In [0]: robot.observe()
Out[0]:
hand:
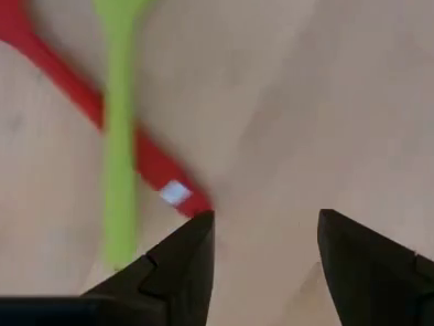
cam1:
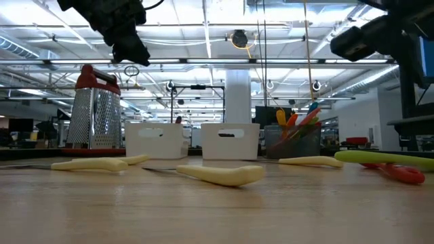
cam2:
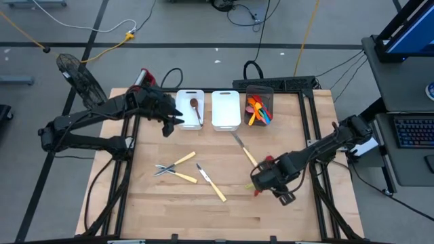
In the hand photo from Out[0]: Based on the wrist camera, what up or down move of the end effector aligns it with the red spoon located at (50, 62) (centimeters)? Up by 4.2 centimetres
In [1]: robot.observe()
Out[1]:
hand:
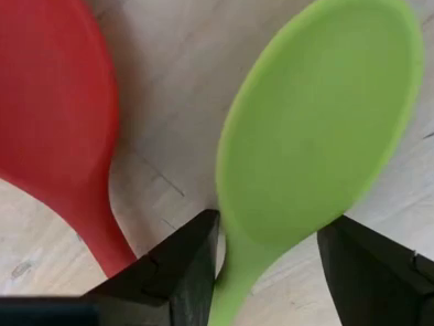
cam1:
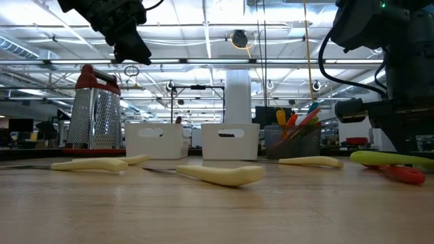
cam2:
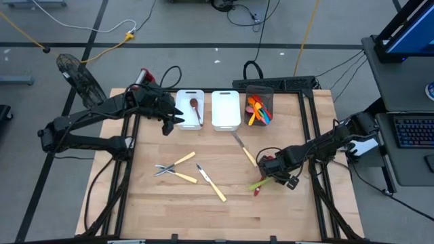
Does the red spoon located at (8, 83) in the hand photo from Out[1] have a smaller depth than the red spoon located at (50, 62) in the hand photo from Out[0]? Yep
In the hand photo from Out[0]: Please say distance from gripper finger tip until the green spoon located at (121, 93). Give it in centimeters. 10.3 centimetres
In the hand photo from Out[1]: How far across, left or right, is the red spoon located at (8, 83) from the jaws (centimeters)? Left by 6.6 centimetres
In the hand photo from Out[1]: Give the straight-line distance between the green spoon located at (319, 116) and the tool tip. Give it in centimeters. 4.1 centimetres
